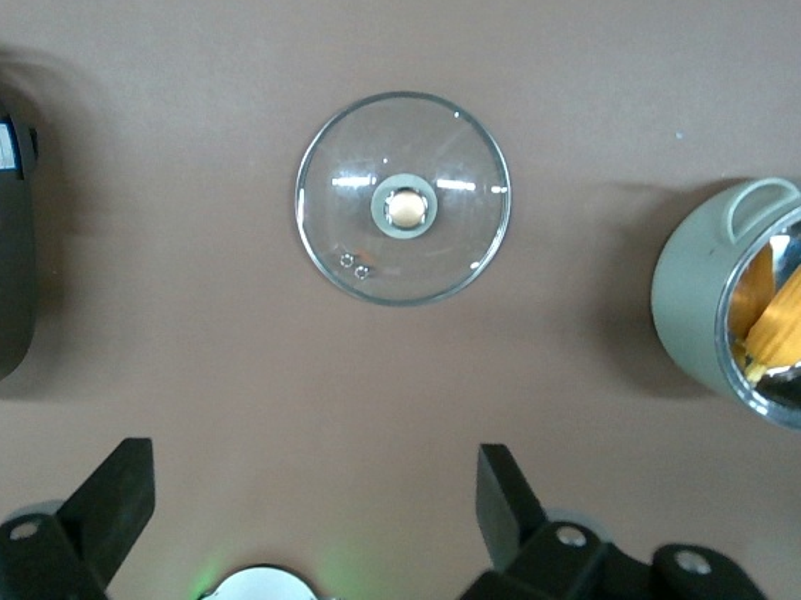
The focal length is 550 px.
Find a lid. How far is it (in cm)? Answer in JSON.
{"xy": [347, 189], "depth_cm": 61.9}
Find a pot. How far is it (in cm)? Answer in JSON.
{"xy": [702, 295], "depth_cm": 52.8}
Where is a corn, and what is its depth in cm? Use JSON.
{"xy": [776, 324], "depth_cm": 56.4}
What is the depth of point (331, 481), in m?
0.693
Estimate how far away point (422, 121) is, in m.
0.605
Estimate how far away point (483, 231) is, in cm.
62.7
